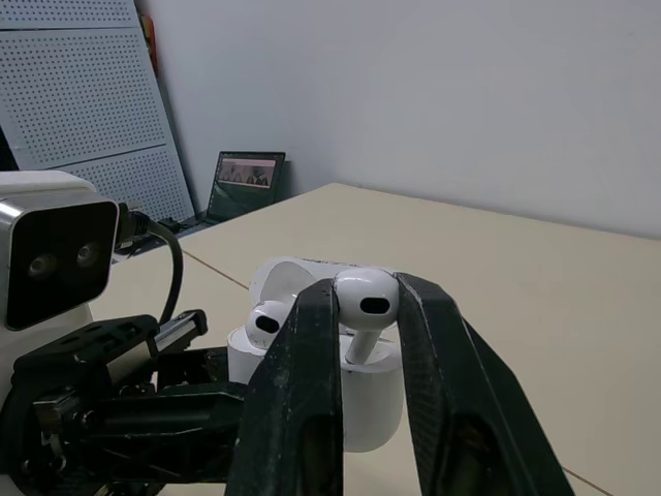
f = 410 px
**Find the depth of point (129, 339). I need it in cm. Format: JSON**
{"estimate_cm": 13.0}

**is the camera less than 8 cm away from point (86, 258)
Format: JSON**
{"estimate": false}

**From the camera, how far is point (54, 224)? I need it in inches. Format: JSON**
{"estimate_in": 4.6}

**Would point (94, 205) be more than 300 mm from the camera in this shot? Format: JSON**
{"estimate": false}

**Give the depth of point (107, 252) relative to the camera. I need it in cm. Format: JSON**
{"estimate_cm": 13.8}

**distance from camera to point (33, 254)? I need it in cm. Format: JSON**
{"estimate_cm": 11.4}

